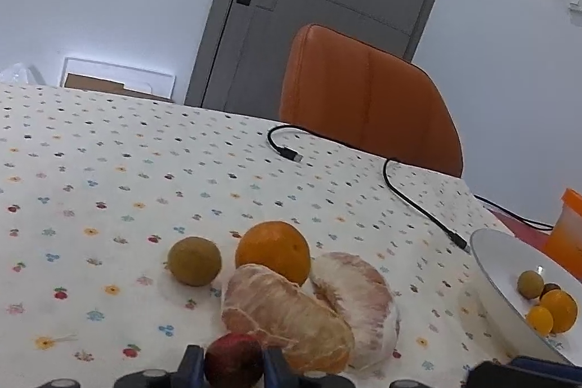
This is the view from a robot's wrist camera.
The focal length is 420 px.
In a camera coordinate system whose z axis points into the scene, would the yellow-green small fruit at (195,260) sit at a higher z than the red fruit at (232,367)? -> yes
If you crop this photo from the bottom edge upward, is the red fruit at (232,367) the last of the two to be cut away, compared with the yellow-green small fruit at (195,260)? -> no
